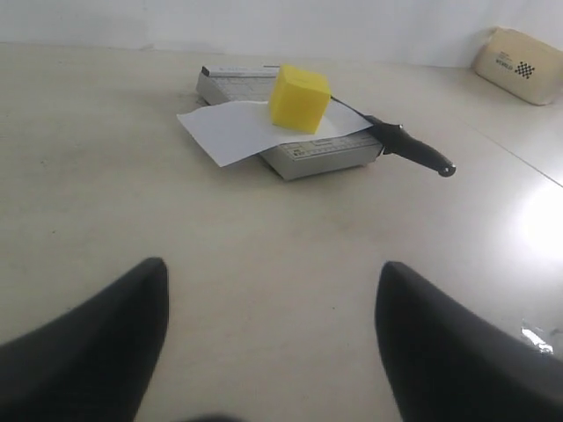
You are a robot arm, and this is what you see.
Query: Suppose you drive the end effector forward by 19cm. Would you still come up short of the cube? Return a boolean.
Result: True
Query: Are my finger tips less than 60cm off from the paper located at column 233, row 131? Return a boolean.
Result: True
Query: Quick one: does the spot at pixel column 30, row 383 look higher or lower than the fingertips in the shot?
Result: Lower
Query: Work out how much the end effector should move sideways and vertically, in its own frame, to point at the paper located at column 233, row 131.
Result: 4.5cm left, 4.2cm down
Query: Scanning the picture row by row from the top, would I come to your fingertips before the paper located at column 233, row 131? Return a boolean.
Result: False
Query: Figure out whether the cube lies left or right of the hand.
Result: Right
